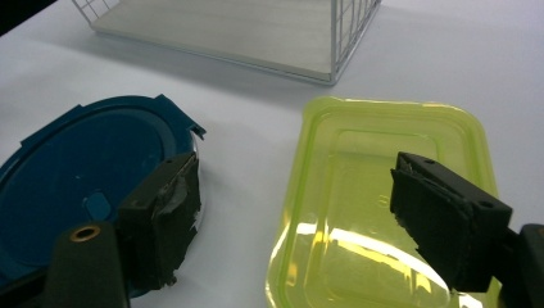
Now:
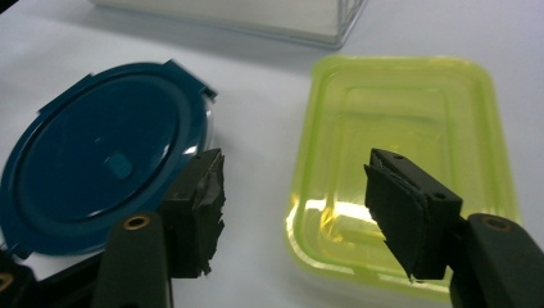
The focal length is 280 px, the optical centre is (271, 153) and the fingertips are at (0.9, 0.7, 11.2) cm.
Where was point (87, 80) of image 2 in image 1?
[77, 111]
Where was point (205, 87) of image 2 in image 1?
[194, 125]
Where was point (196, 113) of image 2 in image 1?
[183, 151]
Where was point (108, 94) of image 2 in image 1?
[94, 127]
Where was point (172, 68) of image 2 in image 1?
[162, 103]
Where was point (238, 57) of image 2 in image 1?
[232, 89]
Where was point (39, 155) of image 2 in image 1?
[11, 193]
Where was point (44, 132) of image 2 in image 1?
[23, 166]
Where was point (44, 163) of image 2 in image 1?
[16, 202]
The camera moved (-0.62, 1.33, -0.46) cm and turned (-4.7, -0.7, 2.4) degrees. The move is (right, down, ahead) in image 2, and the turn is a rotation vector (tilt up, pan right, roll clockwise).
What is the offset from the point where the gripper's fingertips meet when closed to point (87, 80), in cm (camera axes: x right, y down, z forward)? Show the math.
In image 1: (77, 111)
Lens distortion: small
With the camera's turn undone = (77, 111) rotated by (4.7, 0.7, -2.4) degrees = (77, 96)
Disparity in y = 96 - 80 = 16 px
Pixels from centre = 96 - 153 = -57 px
Depth = (focal length × move down - pixels from centre × move ahead) / disparity = (280 × 1.33 - (-57) × (-0.46)) / 16 = (372.4 - 26.22) / 16 = 346.18 / 16 = 21.6 cm
Right of the camera = (x - centre x) × depth / focal length = (87 - 271) × 21.6 / 280 = -14.2 cm
Down from the camera = (y - centre y) × depth / focal length = (80 - 153) × 21.6 / 280 = -5.6 cm
From the fingertips = (right, down, depth) - fingertips = (-14.2, -5.6, 21.6) - (0.9, 0.7, 11.2) = (-15.1, -6.3, 10.4) cm
Is that point where the fingertips would close? no
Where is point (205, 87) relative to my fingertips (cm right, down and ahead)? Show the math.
In image 1: (194, 125)
Lens distortion: small
With the camera's turn undone = (194, 125) rotated by (4.7, 0.7, -2.4) degrees = (195, 105)
Disparity in y = 105 - 87 = 18 px
Pixels from centre = 105 - 153 = -48 px
Depth = (focal length × move down - pixels from centre × move ahead) / disparity = (280 × 1.33 - (-48) × (-0.46)) / 18 = (372.4 - 22.08) / 18 = 350.32 / 18 = 19.5 cm
Right of the camera = (x - centre x) × depth / focal length = (205 - 271) × 19.5 / 280 = -4.6 cm
Down from the camera = (y - centre y) × depth / focal length = (87 - 153) × 19.5 / 280 = -4.6 cm
From the fingertips = (right, down, depth) - fingertips = (-4.6, -4.6, 19.5) - (0.9, 0.7, 11.2) = (-5.5, -5.3, 8.3) cm
Is that point where the fingertips would close? no
